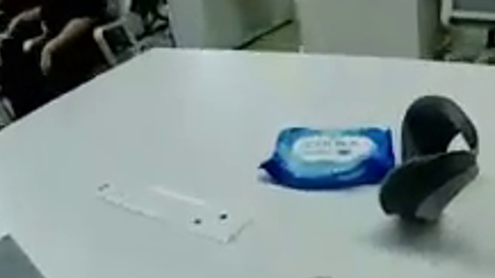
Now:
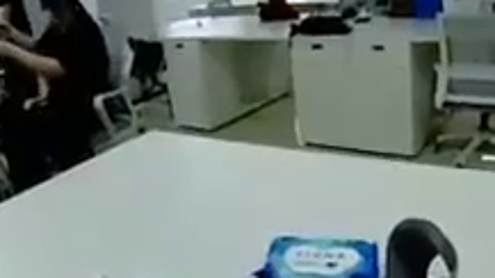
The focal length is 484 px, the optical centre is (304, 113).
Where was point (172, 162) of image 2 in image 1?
[175, 73]
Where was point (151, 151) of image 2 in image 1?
[153, 64]
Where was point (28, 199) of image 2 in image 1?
[28, 122]
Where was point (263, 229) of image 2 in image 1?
[270, 123]
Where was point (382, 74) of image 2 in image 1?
out of view
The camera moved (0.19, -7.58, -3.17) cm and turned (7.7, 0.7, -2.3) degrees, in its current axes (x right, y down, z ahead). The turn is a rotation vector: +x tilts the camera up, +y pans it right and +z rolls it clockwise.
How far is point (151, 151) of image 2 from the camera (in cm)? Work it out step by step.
Match in image 1: (153, 64)
Lens distortion: too large to triangulate
Depth by eye: about 124.0 cm
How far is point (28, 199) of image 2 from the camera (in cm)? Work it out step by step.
Match in image 1: (28, 122)
Lens distortion: too large to triangulate
Depth by eye: about 98.5 cm
